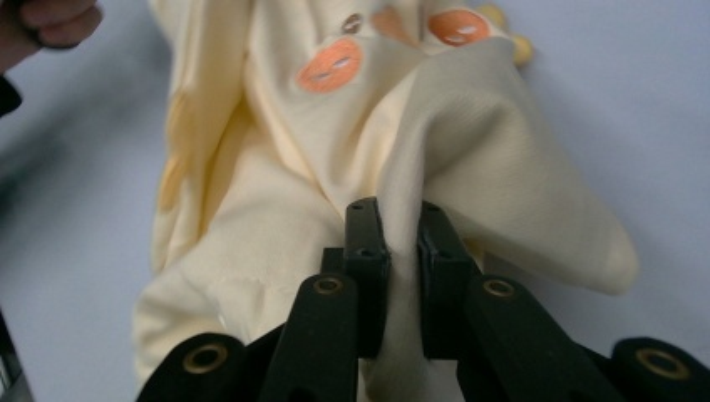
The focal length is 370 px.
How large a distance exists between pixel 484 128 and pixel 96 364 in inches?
10.17

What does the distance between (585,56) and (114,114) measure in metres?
0.33

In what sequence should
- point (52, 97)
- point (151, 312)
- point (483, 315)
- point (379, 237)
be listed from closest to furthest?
point (483, 315) < point (379, 237) < point (151, 312) < point (52, 97)

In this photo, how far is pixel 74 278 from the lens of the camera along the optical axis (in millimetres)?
250

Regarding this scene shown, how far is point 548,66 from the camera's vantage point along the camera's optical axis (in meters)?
0.19

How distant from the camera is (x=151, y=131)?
27.1cm

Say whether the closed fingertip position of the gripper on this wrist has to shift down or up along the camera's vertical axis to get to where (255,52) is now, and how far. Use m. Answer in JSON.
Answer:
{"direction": "up", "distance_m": 0.086}

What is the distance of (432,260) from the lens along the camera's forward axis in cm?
7.4

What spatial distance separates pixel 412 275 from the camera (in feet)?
0.27

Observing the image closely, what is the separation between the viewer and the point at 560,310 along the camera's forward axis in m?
0.15

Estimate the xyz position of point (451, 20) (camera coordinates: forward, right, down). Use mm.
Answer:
(190, 51, -94)

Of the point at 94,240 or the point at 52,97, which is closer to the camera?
the point at 94,240

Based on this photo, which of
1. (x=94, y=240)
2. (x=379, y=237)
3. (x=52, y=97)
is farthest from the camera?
(x=52, y=97)

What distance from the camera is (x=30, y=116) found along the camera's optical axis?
0.34 m

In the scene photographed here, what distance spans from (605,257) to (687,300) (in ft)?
0.20

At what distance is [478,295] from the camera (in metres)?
0.07

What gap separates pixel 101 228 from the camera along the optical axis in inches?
10.09

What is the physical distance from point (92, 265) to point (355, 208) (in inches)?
9.35

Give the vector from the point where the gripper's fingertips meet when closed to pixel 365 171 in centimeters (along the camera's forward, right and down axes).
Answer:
(0.7, -0.5, -1.6)

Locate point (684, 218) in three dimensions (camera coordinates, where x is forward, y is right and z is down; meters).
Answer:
(0.148, 0.135, 0.007)

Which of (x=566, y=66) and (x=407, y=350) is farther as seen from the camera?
(x=566, y=66)

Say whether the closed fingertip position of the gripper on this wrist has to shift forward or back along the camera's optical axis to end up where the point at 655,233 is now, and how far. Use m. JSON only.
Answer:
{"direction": "forward", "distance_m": 0.037}

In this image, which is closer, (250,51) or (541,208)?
(541,208)

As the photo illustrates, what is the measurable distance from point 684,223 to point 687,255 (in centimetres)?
1.3

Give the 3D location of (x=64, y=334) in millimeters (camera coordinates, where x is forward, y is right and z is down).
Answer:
(237, -190, 88)

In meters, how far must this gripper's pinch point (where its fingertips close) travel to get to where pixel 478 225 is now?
0.03
